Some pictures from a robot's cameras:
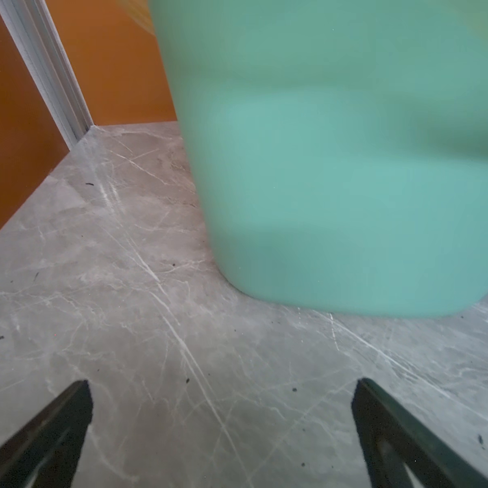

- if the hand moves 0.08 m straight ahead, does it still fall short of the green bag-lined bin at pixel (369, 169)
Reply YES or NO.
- NO
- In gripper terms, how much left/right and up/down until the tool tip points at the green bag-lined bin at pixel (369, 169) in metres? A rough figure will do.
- right: 0.05 m and up: 0.06 m
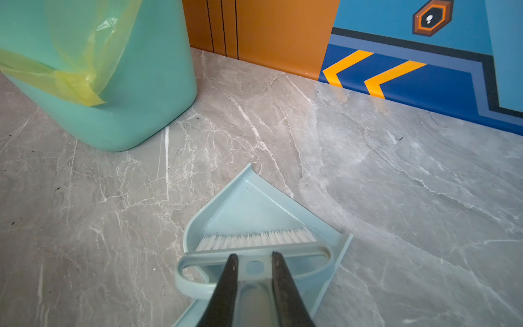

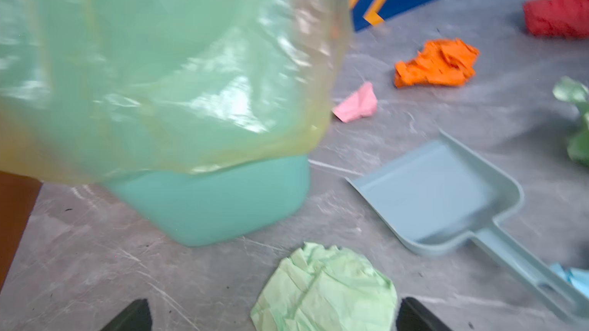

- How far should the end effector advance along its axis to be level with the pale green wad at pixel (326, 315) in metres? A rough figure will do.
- ~0.08 m
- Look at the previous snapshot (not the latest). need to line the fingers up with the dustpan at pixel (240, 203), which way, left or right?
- left
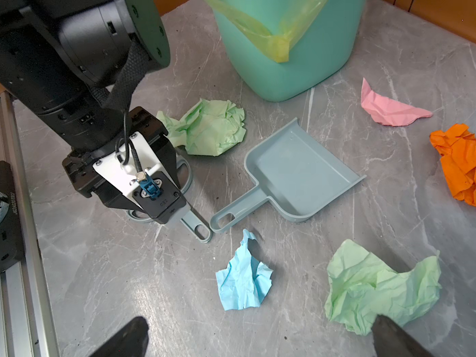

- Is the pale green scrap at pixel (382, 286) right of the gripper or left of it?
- right
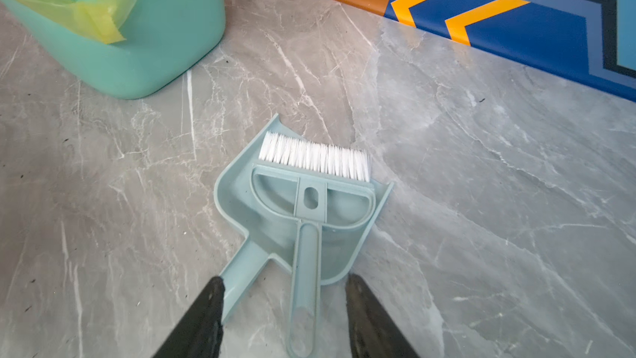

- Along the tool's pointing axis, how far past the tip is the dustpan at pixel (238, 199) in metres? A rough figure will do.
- ~0.12 m
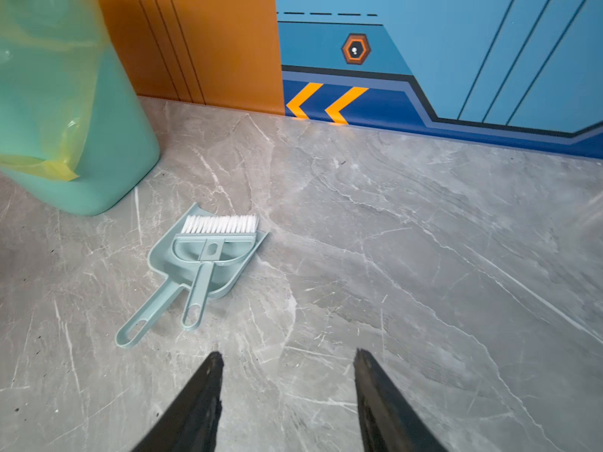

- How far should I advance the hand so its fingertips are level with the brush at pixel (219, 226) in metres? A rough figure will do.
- ~0.26 m
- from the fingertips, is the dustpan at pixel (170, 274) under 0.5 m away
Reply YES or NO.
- YES
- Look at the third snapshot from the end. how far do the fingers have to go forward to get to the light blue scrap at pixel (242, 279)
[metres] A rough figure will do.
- ~0.13 m
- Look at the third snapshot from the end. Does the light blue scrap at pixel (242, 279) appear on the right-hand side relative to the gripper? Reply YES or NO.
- NO
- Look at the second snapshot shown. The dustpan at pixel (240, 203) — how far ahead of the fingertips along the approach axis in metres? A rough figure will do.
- ~0.10 m
